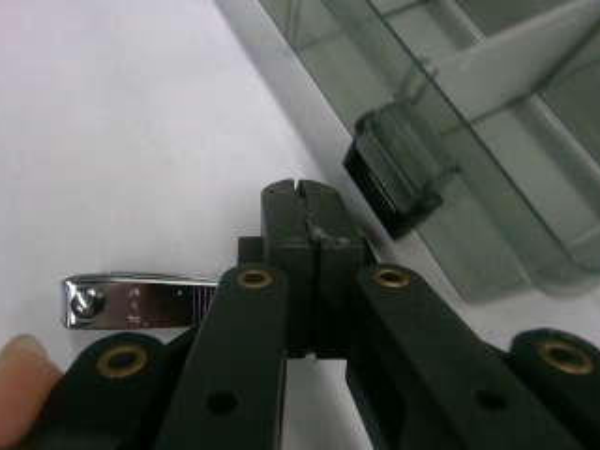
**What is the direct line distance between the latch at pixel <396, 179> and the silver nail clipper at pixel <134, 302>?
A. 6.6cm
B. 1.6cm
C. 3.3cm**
A

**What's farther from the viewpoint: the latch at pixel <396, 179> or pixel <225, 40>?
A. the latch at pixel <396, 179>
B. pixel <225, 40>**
B

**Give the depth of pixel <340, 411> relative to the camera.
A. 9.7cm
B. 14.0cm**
A

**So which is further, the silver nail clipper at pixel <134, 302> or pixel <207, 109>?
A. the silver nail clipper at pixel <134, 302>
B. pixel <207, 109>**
B

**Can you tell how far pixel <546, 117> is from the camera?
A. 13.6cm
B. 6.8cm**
A

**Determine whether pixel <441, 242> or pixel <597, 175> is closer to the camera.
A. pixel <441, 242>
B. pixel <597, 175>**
A

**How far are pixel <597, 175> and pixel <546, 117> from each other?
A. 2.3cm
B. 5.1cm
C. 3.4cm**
A

